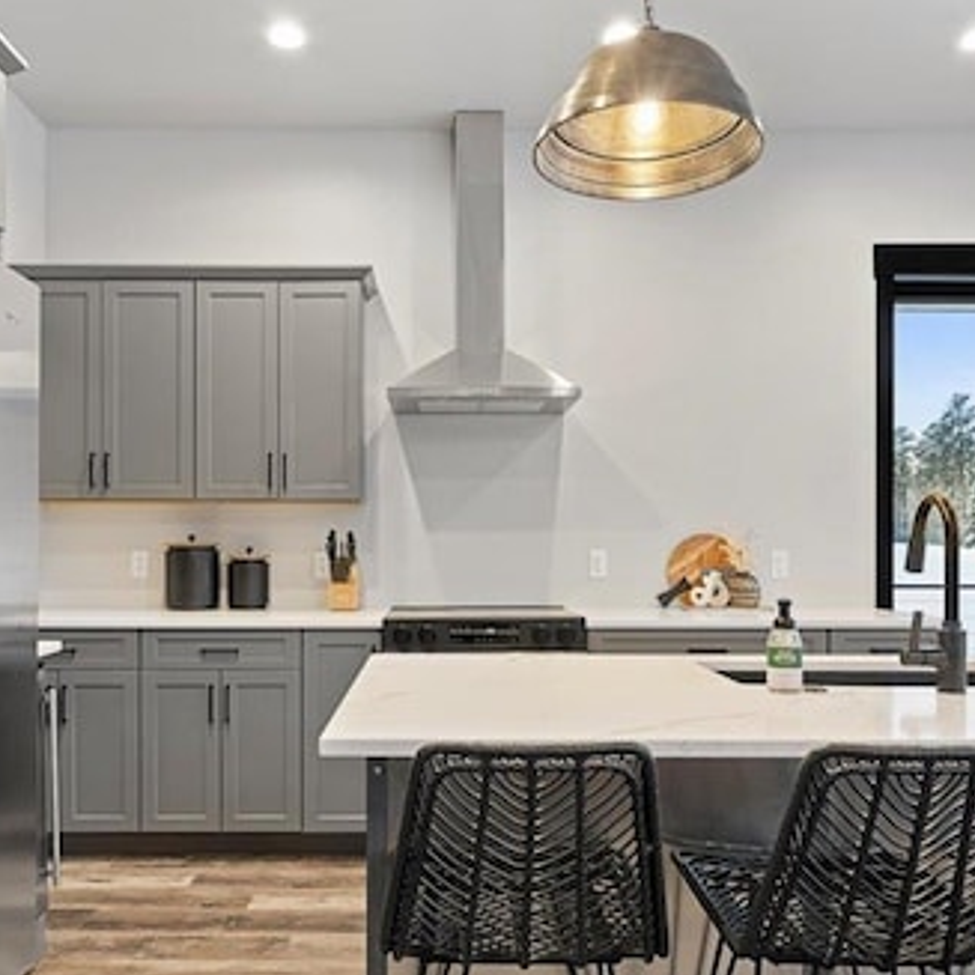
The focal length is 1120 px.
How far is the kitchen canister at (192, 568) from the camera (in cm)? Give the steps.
Edge pixels: (193, 534), (193, 611)
True span ≈ 31.7 cm
Apparent span = 611 - 534 = 77 px
Distance = focal length × true span / apparent span = 1120 × 31.7 / 77 = 461.1 cm
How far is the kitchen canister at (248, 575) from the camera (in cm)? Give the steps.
Edge pixels: (247, 548), (247, 610)
True span ≈ 26.1 cm
Apparent span = 610 - 548 = 62 px
Distance = focal length × true span / apparent span = 1120 × 26.1 / 62 = 471.5 cm
